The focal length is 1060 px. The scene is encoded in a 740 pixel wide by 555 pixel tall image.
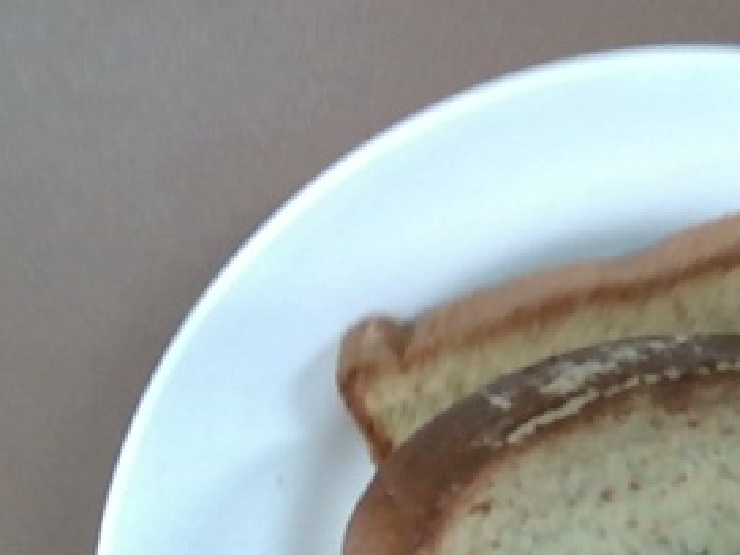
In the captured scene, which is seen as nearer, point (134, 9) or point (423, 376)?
point (423, 376)

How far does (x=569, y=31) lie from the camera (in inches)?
8.78

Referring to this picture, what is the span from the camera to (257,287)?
0.188 metres

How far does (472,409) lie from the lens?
0.546 ft

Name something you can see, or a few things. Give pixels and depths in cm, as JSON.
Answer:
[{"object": "plate", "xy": [238, 485], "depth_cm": 19.6}]

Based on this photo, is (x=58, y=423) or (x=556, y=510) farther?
(x=58, y=423)

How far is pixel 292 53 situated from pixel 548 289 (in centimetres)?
7.6

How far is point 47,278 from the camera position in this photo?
23.3 centimetres

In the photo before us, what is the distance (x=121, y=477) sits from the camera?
188 mm

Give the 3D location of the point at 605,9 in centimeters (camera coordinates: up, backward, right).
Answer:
(5.7, -22.2, 5.0)

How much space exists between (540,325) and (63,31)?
0.115 m

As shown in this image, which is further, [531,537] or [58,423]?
[58,423]

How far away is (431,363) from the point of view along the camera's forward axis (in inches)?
7.62

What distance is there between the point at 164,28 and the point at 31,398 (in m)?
0.083

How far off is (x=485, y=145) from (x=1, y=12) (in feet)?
0.344

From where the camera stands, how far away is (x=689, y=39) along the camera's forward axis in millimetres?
222

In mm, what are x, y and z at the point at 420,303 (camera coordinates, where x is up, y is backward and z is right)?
(-5, -201, 10)

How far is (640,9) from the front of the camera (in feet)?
0.727
